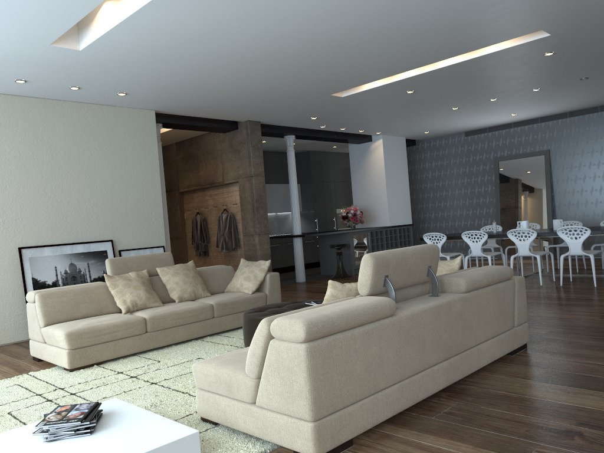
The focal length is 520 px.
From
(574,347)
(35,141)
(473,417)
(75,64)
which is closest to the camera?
(473,417)

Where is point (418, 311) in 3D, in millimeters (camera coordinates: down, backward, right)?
(508, -3139, 699)

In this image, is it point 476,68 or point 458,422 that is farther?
point 476,68

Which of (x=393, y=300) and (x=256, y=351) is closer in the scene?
(x=256, y=351)

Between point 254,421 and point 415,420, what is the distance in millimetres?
913

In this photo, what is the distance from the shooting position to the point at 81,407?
2.81 m

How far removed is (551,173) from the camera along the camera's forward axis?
10978 millimetres

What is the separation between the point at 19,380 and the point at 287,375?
120 inches

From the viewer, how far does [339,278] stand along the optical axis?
34.1 ft

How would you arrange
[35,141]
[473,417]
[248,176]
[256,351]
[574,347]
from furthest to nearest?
1. [248,176]
2. [35,141]
3. [574,347]
4. [473,417]
5. [256,351]

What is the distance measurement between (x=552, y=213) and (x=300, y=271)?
5.48 m

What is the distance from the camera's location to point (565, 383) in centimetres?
335

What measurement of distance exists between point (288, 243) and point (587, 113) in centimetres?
697

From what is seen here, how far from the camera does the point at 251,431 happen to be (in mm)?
2780

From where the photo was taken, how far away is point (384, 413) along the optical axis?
2844mm

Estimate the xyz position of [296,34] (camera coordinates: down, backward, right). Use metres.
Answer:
(-1.87, -5.10, -0.05)

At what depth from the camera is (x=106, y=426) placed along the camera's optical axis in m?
2.71

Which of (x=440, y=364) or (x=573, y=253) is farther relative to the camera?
(x=573, y=253)

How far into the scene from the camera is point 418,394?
10.1 ft

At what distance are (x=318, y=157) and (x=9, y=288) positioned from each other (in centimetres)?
866

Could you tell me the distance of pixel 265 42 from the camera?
17.3ft

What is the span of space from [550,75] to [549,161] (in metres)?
3.87

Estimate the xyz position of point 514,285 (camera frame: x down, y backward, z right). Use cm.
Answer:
(46, -414, 168)
